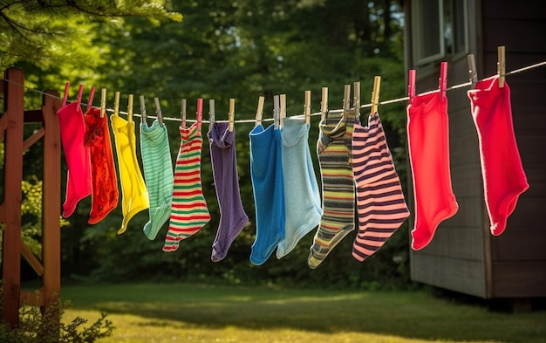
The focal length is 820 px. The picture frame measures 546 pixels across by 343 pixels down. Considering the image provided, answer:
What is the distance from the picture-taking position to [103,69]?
563 inches

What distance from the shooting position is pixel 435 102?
3.46 metres

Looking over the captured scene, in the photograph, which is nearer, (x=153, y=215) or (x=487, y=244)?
(x=153, y=215)

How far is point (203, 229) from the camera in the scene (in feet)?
49.7

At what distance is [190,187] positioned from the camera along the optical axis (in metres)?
4.23

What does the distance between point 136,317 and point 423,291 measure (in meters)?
4.41

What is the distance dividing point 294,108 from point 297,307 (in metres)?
4.33

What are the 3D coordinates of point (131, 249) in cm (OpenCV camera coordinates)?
(-255, 139, 1477)

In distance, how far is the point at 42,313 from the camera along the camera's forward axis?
201 inches

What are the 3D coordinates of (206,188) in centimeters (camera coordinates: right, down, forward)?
(-124, 32, 1530)

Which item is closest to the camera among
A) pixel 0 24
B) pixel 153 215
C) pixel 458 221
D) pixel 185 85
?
pixel 153 215

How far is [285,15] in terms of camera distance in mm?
15992

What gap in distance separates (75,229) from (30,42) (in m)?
10.6

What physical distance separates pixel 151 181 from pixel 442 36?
5235 millimetres

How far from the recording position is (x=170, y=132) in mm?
13953

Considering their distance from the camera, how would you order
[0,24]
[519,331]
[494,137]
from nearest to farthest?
[494,137] < [0,24] < [519,331]

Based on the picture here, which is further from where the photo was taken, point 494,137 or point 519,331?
point 519,331

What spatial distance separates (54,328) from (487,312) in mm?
5132

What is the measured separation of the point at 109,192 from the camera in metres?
4.46

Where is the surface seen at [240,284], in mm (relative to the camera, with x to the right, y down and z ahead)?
(-576, 1982, 14484)

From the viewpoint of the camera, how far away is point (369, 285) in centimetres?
1298

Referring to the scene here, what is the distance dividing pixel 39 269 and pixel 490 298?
16.9ft

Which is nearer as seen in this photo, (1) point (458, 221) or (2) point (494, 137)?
(2) point (494, 137)
